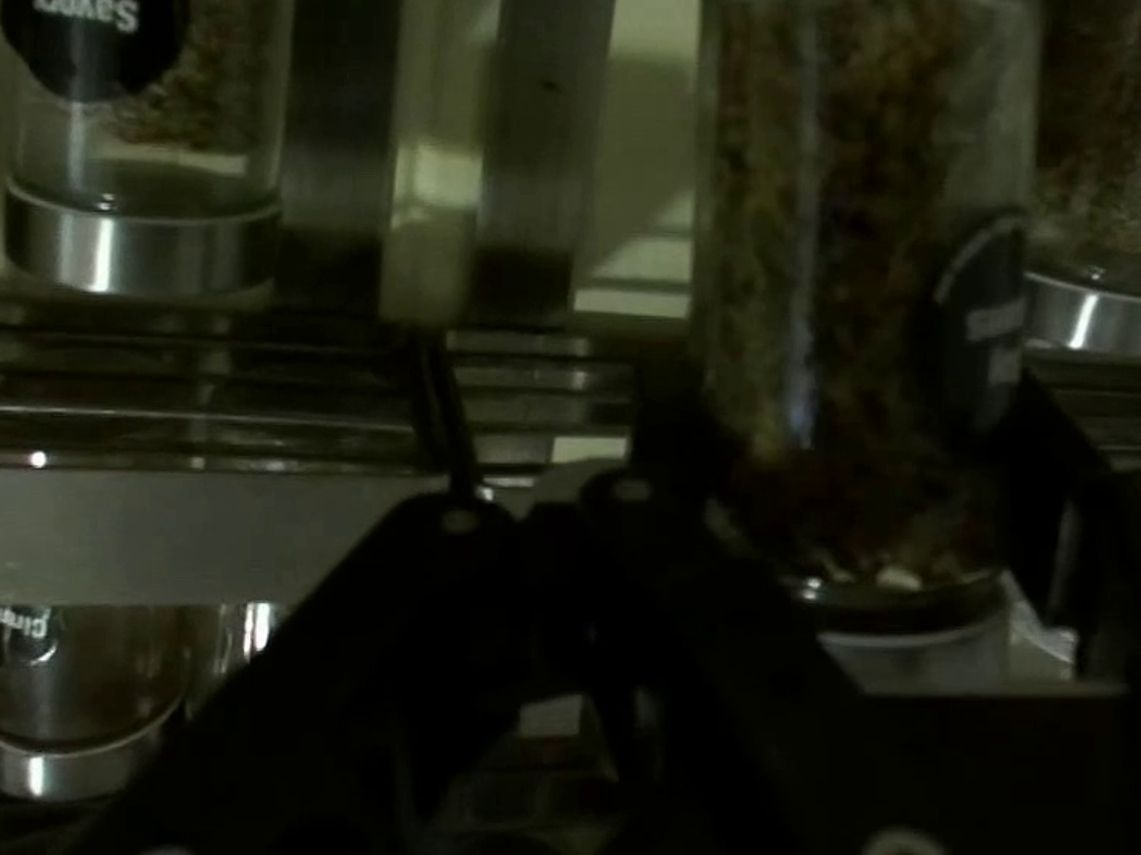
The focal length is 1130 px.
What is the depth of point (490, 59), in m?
0.261
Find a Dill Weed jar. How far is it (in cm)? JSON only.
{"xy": [868, 46], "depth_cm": 13.3}
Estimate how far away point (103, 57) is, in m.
0.173
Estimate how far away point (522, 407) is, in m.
0.246
